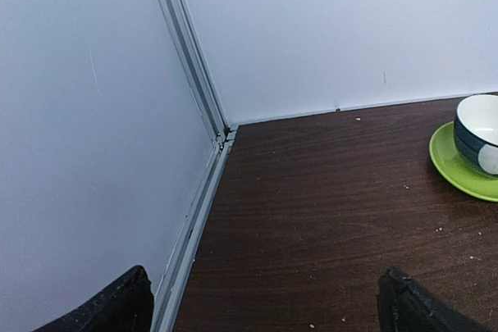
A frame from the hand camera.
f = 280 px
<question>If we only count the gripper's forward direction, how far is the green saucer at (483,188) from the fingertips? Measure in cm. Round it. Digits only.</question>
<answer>13</answer>
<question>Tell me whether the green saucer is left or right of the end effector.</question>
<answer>right</answer>
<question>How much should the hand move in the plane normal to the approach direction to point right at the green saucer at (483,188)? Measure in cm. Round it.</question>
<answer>right by 24 and down by 5</answer>
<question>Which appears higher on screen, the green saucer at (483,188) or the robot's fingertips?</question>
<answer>the green saucer at (483,188)</answer>
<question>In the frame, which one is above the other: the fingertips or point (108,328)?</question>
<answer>the fingertips</answer>
